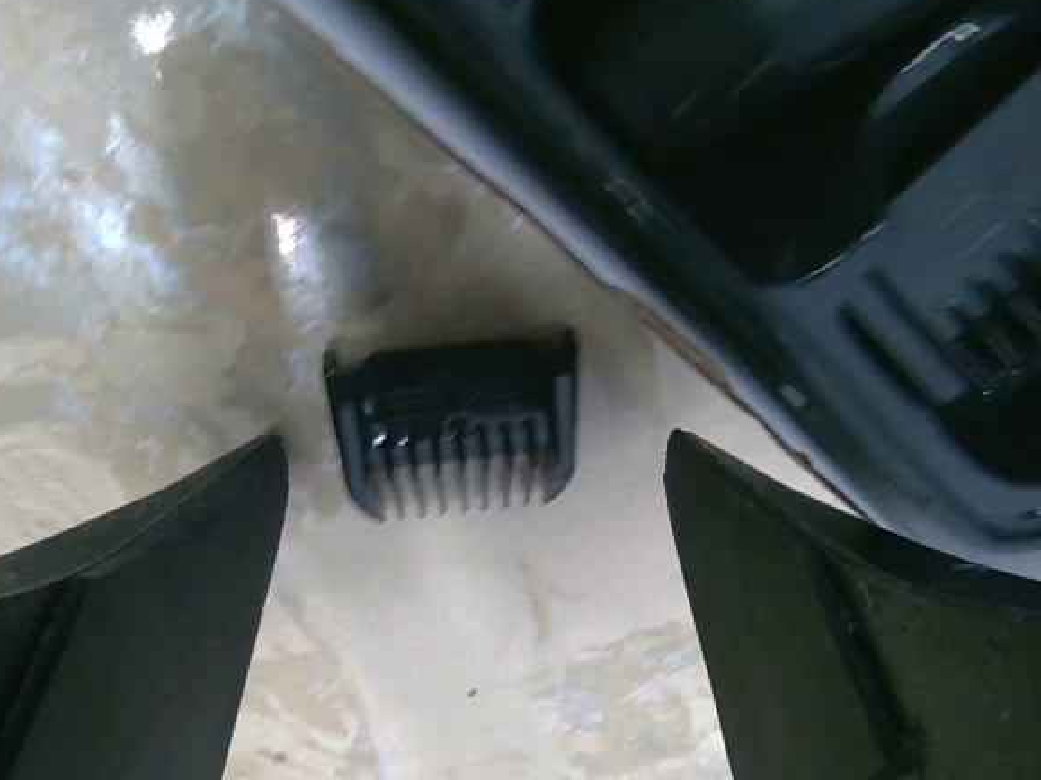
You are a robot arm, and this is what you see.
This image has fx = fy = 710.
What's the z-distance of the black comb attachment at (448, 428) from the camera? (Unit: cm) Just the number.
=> 14.0
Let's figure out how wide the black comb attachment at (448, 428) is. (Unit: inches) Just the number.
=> 1.9
